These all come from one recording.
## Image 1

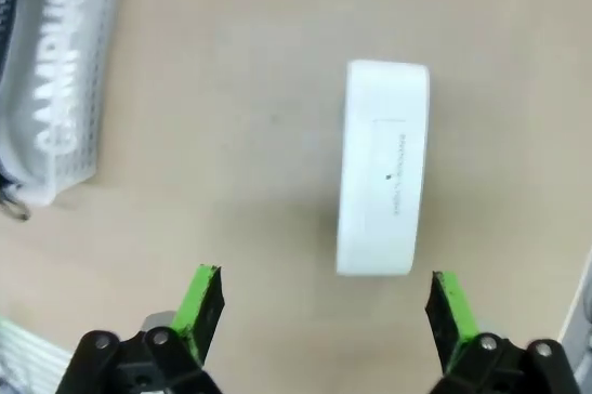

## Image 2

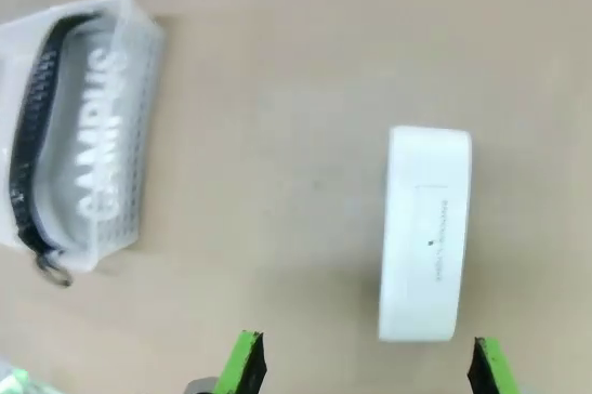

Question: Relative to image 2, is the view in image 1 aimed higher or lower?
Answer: Lower.

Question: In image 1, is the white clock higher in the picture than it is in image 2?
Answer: Yes.

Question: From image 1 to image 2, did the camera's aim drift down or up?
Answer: Up.

